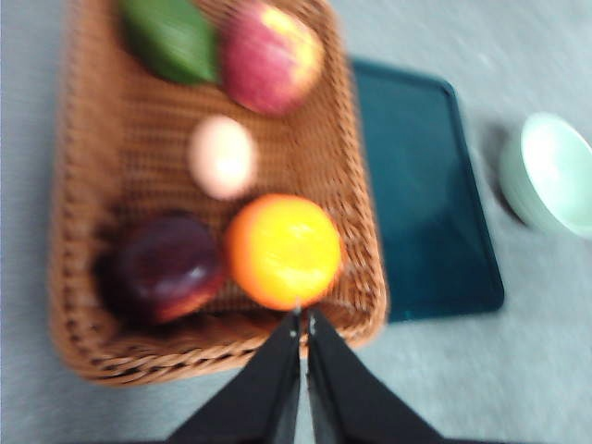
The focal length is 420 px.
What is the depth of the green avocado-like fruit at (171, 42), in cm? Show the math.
Real size ≈ 6.0 cm
Edges: (128, 42), (215, 42)
Size in the image = 215 − 128 = 87 px
Distance = focal length × real size / size in the image = 420 × 6.0 / 87 = 29.0 cm
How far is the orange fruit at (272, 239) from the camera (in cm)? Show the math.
Real size ≈ 7.6 cm
Edges: (242, 209), (325, 291)
Size in the image = √((325 − 242)² + (291 − 209)²) = 117 px
Distance = focal length × real size / size in the image = 420 × 7.6 / 117 = 27.3 cm
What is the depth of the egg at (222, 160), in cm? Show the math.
Real size ≈ 6.0 cm
Edges: (222, 116), (222, 199)
Size in the image = 199 − 116 = 83 px
Distance = focal length × real size / size in the image = 420 × 6.0 / 83 = 30.4 cm
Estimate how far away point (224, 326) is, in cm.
26.5
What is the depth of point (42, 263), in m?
0.262
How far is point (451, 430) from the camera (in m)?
0.353
